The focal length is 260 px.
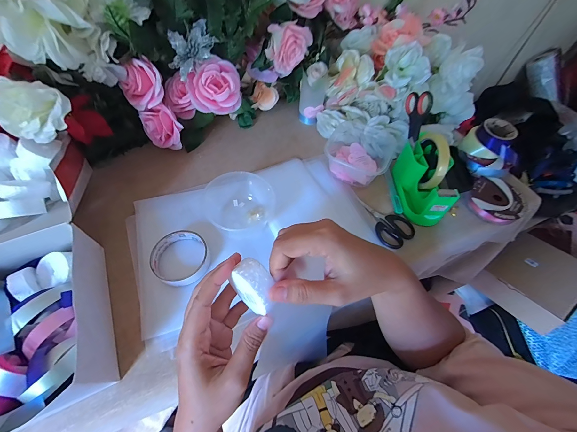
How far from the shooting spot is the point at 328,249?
212 millimetres

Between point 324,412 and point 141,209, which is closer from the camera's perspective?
point 324,412

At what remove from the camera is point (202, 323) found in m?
0.209

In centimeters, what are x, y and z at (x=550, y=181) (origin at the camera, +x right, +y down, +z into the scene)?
(80.9, -10.8, 79.0)

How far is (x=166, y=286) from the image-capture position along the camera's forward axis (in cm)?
37.9

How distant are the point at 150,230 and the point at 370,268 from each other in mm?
356

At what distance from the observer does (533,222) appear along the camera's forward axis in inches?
29.58

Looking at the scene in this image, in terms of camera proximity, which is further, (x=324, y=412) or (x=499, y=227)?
(x=499, y=227)

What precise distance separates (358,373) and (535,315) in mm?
785

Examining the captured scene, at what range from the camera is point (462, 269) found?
737mm

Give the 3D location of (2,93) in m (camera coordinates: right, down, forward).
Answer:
(-0.342, -0.146, 0.307)

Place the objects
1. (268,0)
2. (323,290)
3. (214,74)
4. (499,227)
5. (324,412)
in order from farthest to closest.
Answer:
(499,227) → (214,74) → (268,0) → (324,412) → (323,290)

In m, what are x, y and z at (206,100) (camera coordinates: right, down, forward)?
(-0.139, -0.196, 0.437)

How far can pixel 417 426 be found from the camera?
9.16 inches

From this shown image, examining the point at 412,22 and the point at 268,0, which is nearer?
the point at 268,0

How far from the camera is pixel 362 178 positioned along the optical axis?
48.2cm

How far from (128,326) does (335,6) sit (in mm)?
599

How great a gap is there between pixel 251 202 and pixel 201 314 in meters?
0.271

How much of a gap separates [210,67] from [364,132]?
0.304 metres

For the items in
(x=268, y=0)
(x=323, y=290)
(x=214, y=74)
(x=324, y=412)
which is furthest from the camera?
(x=214, y=74)

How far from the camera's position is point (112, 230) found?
1.376 ft

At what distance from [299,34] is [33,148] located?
43.4cm

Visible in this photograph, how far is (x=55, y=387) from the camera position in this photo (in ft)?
0.867
